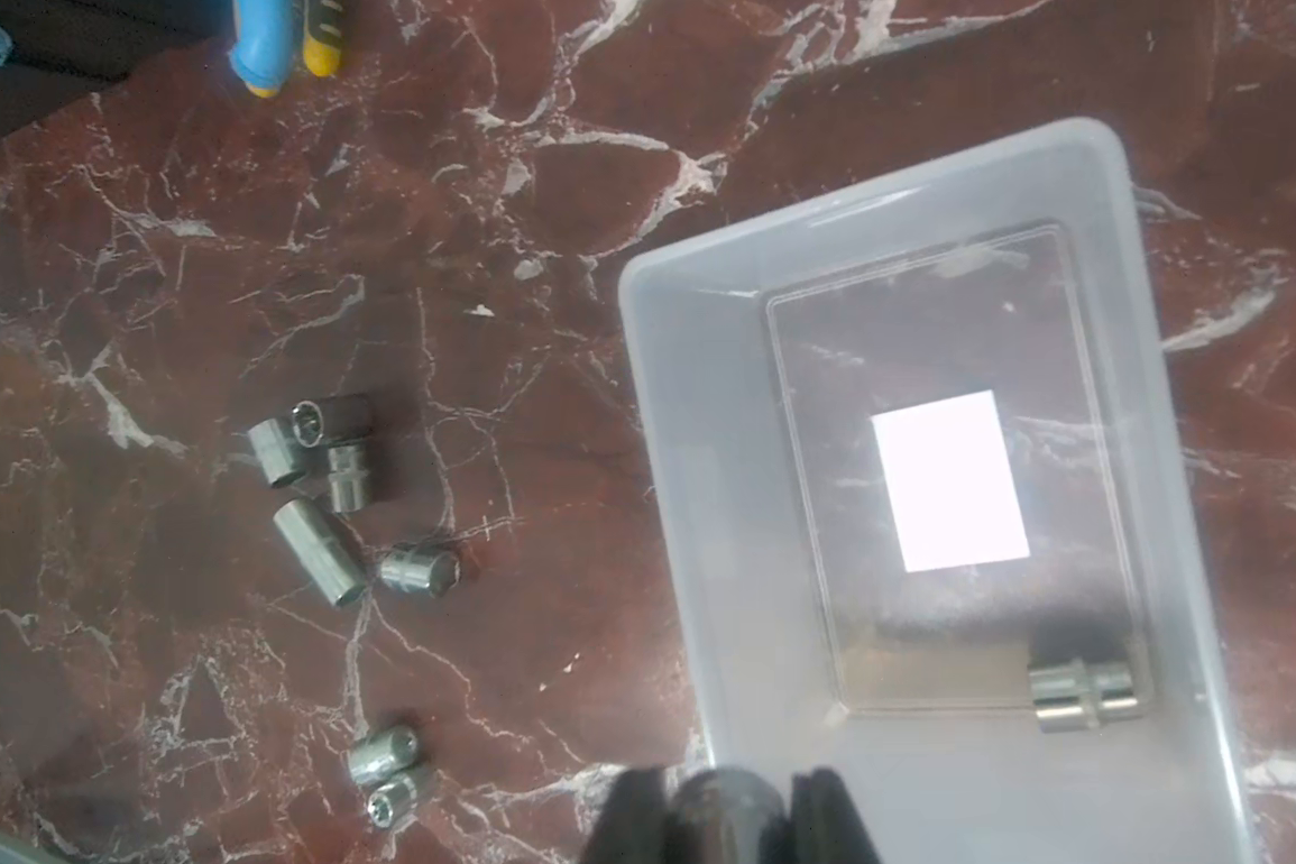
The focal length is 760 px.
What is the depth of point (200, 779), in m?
0.391
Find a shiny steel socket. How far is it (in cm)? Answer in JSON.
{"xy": [421, 570], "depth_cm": 29.3}
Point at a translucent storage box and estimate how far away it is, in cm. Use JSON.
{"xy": [900, 369], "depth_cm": 22.7}
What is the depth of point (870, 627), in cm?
23.6
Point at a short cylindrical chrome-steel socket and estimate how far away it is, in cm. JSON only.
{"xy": [302, 523], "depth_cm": 32.5}
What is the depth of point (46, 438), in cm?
42.9
